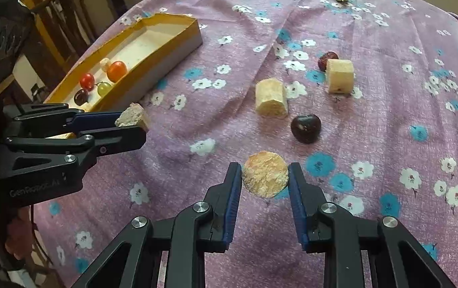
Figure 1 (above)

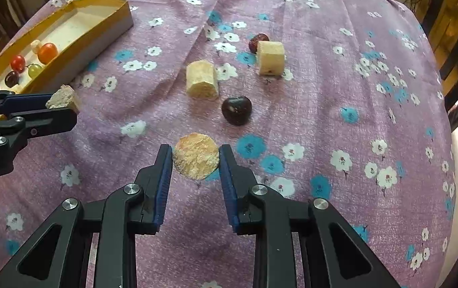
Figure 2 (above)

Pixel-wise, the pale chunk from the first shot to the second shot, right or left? left
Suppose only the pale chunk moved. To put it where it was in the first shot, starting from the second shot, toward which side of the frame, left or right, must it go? right
